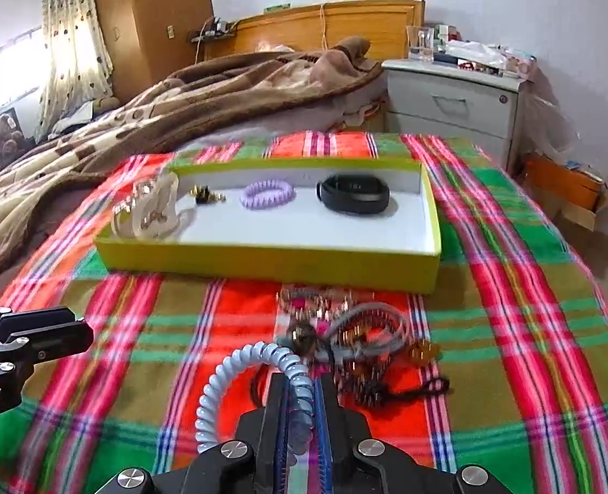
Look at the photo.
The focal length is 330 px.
Seen from the camera, the point at column 405, row 435 lies at a depth of 13.4 cm.
Comparing the point at column 218, row 38 with the point at column 82, row 220, the nearer to the camera is the point at column 82, row 220.
Of the two, the point at column 344, row 84 and the point at column 65, row 284, the one nearest the camera is the point at column 65, row 284.
Comparing the point at column 430, row 337 with the point at column 204, row 219, the nearer to the camera is the point at column 430, row 337.
